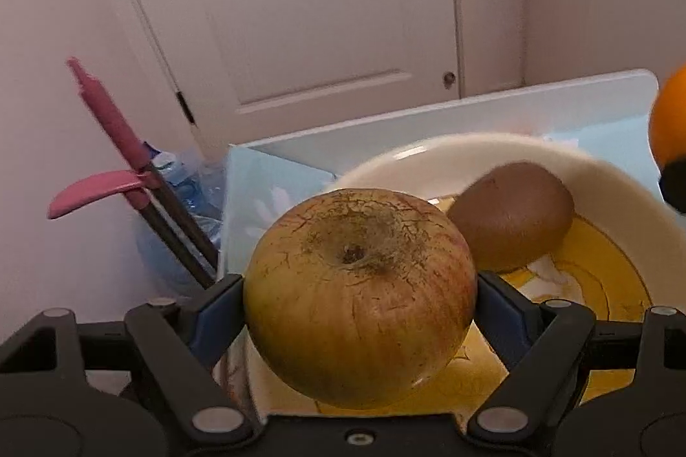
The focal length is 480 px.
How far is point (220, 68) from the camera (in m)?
1.222
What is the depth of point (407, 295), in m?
0.117
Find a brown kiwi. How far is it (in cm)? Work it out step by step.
Position in the image: (514, 216)
Edge pixels: (491, 171), (538, 258)
Apparent span = sqrt((538 - 491)^2 + (258 - 171)^2) = 99 px
Actual span ≈ 4.7 cm
Distance = focal length * actual span / apparent span = 480 * 4.7 / 99 = 22.8 cm
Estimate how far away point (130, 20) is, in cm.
106.6
